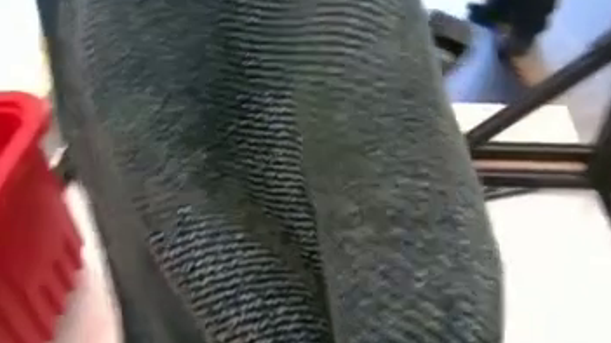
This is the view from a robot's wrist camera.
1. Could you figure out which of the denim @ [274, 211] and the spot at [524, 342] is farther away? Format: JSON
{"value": "spot at [524, 342]"}
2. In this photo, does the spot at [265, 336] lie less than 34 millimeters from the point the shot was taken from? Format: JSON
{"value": false}
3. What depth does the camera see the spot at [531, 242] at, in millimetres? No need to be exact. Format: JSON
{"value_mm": 697}
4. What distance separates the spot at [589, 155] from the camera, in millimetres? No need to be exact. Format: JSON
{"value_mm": 698}
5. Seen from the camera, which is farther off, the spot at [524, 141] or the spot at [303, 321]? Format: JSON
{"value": "spot at [524, 141]"}
